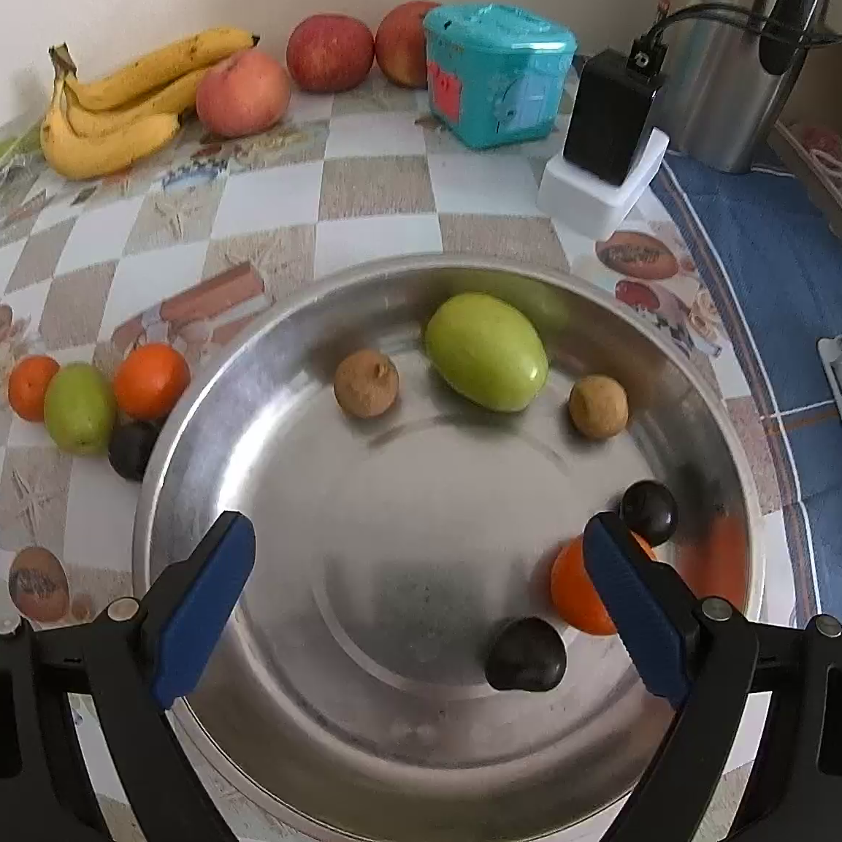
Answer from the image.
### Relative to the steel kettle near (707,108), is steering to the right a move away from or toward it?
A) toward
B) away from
A

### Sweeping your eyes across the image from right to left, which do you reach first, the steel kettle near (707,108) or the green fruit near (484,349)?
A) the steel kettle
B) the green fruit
A

